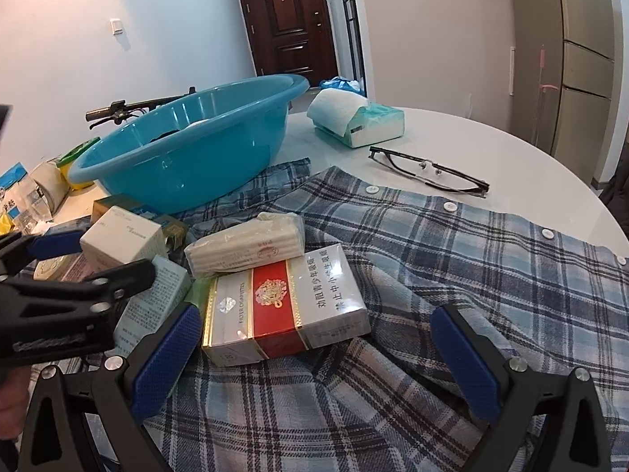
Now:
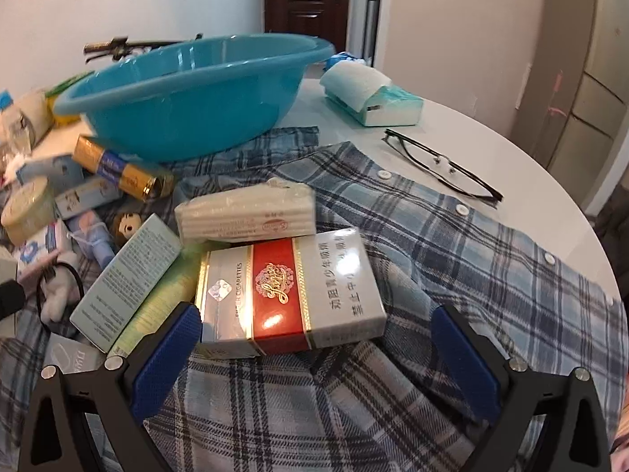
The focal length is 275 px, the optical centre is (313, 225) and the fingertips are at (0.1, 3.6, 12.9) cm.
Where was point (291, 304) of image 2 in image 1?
[284, 308]
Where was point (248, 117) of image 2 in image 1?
[244, 160]
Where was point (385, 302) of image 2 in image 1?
[373, 303]
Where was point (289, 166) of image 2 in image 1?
[284, 199]
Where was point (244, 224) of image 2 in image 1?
[242, 255]
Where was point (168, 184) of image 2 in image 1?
[179, 232]
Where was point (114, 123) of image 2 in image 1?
[125, 184]
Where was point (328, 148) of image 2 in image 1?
[317, 176]
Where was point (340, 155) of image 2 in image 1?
[328, 180]
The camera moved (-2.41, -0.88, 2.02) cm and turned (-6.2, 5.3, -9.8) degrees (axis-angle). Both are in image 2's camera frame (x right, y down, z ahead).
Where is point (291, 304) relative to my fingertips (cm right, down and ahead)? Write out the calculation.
Same point in image 1: (284, 308)
Lens distortion: small
With the camera's turn undone = (284, 308) rotated by (6.2, -5.3, 9.8) degrees = (248, 269)
Parallax in x = 248 - 291 = -43 px
Pixels from centre = 248 - 313 = -65 px
Depth = (focal length * move right - pixels from centre * move ahead) / parallax = (275 * (-2.41) - (-65) * 2.02) / (-43) = (-662.75 - (-131.3)) / (-43) = -531.45 / (-43) = 12.4 cm
Right of the camera = (x - centre x) * depth / focal length = (291 - 313) * 12.4 / 275 = -1.0 cm
Down from the camera = (y - centre y) * depth / focal length = (304 - 225) * 12.4 / 275 = 3.6 cm
Offset = (right, down, depth) - fingertips = (-1.0, 3.6, 12.4) - (0.1, 3.6, 12.9) = (-1.1, 0.0, -0.5) cm
Between the fingers? yes
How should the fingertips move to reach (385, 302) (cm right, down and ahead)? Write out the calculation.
Same point in image 1: (373, 303)
Lens distortion: small
With the camera's turn undone = (373, 303) rotated by (6.2, -5.3, 9.8) degrees = (335, 278)
Parallax in x = 335 - 385 = -50 px
Pixels from centre = 335 - 313 = 22 px
Depth = (focal length * move right - pixels from centre * move ahead) / parallax = (275 * (-2.41) - 22 * 2.02) / (-50) = (-662.75 - 44.44) / (-50) = -707.19 / (-50) = 14.1 cm
Right of the camera ≈ 3.8 cm
Down from the camera ≈ 4.2 cm
Offset = (right, down, depth) - fingertips = (3.8, 4.2, 14.1) - (0.1, 3.6, 12.9) = (3.7, 0.6, 1.2) cm
Between the fingers? maybe
